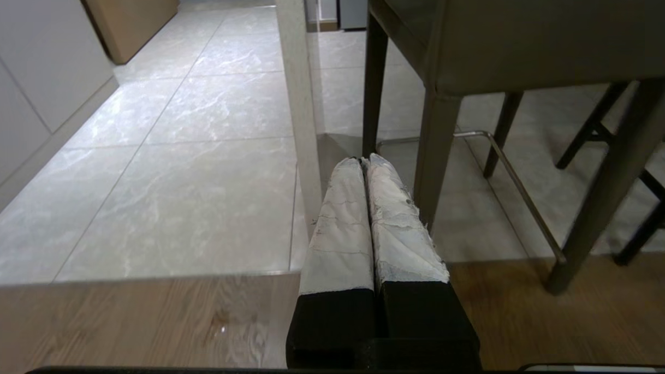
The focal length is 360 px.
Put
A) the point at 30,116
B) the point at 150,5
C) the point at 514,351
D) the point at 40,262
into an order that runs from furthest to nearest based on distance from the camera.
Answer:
the point at 150,5 → the point at 30,116 → the point at 40,262 → the point at 514,351

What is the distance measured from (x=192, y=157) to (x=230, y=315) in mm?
669

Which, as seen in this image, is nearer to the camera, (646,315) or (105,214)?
(646,315)

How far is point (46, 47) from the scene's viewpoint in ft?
4.280

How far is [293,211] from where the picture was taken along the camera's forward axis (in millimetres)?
1051

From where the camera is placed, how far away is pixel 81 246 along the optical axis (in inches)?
38.59

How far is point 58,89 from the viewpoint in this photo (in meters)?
1.351

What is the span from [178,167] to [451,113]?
40.43 inches

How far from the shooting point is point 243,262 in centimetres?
91.4

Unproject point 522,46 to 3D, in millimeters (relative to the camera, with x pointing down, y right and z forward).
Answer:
(-163, 220, 409)

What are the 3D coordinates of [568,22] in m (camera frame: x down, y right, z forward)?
(-0.184, 0.264, 0.396)

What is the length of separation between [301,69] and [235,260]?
1.845 feet

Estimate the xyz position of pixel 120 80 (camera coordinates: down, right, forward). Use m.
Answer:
(-0.544, -1.083, 1.796)

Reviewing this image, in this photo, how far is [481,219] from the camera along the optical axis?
990 millimetres

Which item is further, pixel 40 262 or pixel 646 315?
pixel 40 262

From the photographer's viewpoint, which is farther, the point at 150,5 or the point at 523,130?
the point at 150,5

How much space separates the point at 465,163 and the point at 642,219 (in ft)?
1.607

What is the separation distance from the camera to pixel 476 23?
38.6 cm

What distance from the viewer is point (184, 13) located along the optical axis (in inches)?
103.15

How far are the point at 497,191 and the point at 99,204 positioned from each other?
1.235m

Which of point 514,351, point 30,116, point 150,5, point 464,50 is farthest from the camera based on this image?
point 150,5

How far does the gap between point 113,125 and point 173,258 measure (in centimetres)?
84.7

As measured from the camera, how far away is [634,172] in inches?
22.67
